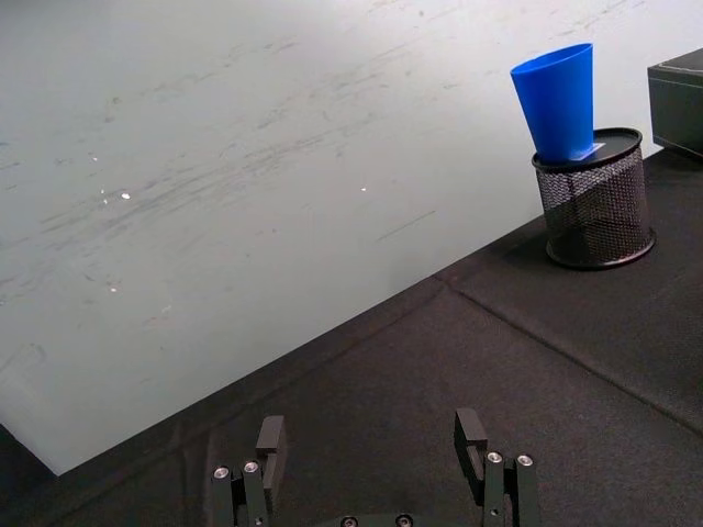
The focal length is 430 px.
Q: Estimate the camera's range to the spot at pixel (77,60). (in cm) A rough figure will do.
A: 54 centimetres
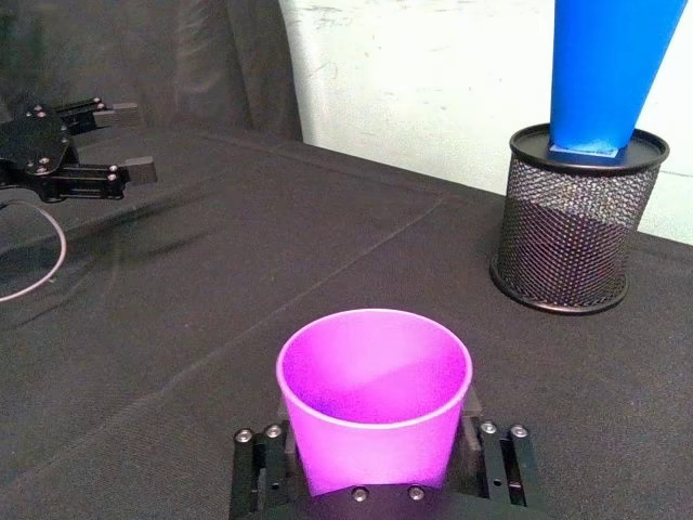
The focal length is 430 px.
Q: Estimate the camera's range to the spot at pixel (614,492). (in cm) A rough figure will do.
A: 18 centimetres
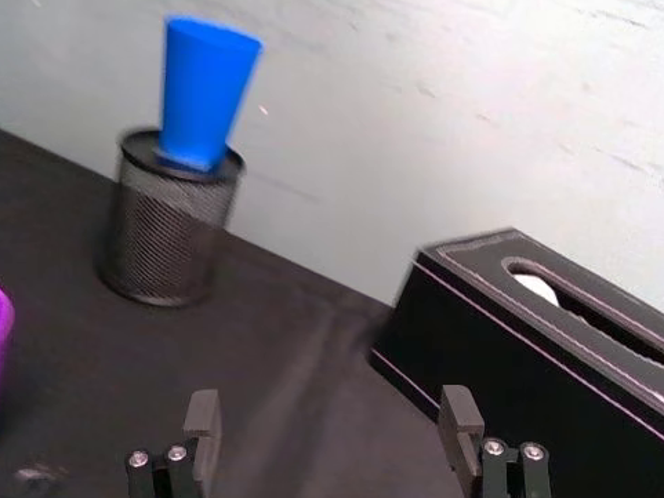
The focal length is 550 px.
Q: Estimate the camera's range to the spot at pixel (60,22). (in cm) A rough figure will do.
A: 77 centimetres
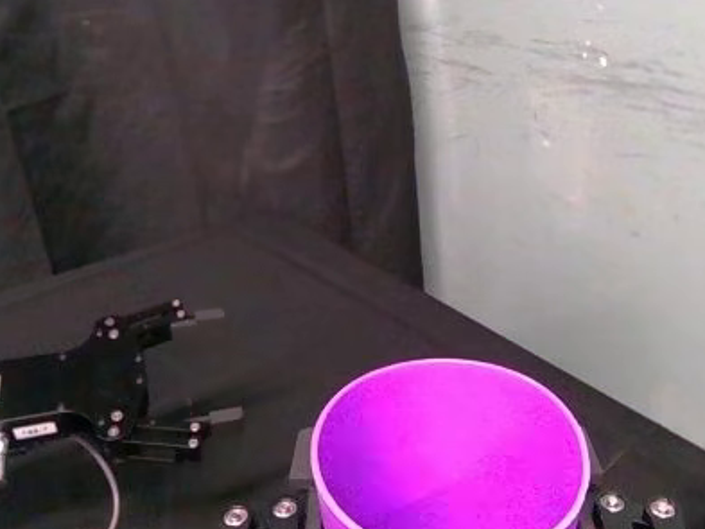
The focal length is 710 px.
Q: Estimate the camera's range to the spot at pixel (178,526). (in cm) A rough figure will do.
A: 46 centimetres
